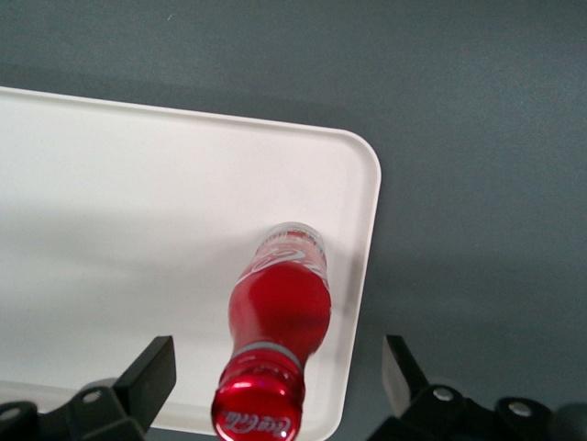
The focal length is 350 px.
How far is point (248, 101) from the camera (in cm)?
27.4
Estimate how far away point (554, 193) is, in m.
0.28
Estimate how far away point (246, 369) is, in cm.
11.1
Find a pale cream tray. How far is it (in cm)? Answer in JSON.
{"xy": [138, 185], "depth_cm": 28.3}
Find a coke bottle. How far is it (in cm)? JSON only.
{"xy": [281, 311], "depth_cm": 14.8}
